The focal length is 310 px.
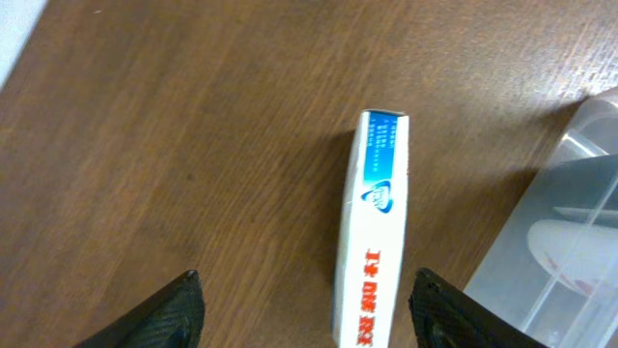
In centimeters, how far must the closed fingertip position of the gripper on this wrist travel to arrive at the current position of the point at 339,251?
7.8

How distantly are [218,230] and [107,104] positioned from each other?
128 millimetres

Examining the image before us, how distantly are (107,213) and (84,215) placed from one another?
19mm

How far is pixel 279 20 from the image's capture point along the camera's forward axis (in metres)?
0.22

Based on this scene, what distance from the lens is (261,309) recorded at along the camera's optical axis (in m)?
0.21

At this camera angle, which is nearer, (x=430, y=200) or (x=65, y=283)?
(x=430, y=200)

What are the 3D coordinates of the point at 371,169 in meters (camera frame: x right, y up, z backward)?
(0.031, 0.002, -0.158)

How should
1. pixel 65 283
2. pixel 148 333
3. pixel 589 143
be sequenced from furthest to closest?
1. pixel 65 283
2. pixel 589 143
3. pixel 148 333

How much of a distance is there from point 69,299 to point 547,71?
370 millimetres

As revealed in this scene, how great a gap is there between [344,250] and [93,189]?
19.5cm

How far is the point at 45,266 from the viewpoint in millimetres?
233

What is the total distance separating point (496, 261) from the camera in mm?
197

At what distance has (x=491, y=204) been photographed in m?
0.20

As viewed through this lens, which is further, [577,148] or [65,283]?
[65,283]

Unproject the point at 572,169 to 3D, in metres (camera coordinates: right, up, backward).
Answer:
(0.150, 0.003, -0.178)

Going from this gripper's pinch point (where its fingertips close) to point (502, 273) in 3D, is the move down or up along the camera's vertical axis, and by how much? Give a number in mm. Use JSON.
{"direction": "down", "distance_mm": 28}

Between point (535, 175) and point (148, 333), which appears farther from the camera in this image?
point (535, 175)

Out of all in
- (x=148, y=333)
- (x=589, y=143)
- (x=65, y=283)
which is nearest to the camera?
(x=148, y=333)

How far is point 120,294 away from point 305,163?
166 millimetres

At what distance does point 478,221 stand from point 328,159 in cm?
10.5

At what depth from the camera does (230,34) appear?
227 mm

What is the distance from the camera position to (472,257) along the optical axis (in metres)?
0.20

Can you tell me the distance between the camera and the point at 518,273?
19.5 cm

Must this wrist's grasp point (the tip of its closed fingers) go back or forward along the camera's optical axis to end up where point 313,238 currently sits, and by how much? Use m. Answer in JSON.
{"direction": "forward", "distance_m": 0.115}

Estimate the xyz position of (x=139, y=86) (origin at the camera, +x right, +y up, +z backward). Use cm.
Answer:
(-12.8, 6.6, -23.2)

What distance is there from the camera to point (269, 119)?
0.716 ft

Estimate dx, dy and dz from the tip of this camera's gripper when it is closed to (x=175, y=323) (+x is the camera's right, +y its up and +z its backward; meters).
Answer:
(-0.032, -0.003, 0.019)
